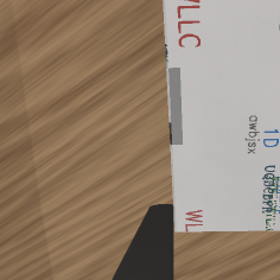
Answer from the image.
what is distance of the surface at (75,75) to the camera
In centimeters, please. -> 24.2
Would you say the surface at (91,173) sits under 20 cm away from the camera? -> no
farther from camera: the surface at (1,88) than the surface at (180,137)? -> yes
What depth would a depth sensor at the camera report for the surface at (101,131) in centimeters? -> 25.9
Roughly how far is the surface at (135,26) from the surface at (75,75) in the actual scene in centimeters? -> 3.7
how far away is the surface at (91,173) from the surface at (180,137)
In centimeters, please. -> 8.9
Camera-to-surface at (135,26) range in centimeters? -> 22.6
